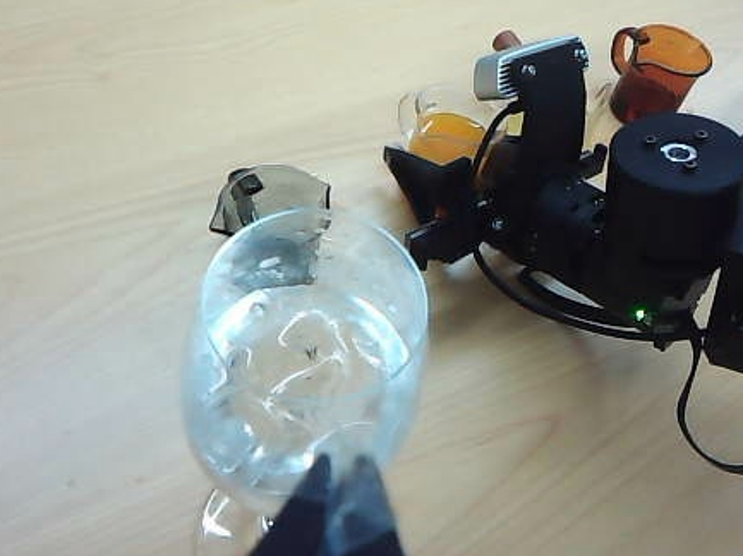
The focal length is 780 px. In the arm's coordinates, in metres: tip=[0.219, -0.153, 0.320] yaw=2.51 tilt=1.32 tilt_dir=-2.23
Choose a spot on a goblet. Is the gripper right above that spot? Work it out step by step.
Goblet: at (299, 362)
Going straight down, the gripper lands: below the picture
Offset right in the picture ≈ -0.013 m
Offset up in the picture ≈ 0.087 m
Picture right, in the arm's axes = (cos(yaw), sin(yaw)) = (cos(2.51), sin(2.51)) = (-0.807, 0.590)
Picture up, in the arm's axes = (-sin(yaw), cos(yaw)) = (-0.590, -0.807)
Move = offset right · picture right + offset up · picture up = -0.013 · (-0.807, 0.590) + 0.087 · (-0.590, -0.807) = (-0.041, -0.078) m
New position = tip + move = (0.219, -0.153) + (-0.041, -0.078) = (0.178, -0.231) m
Length of the move = √((-0.041)² + (-0.078)²) = 0.088 m
Lined up (within 0.02 m)? 0.088 ≥ 0.02, so no
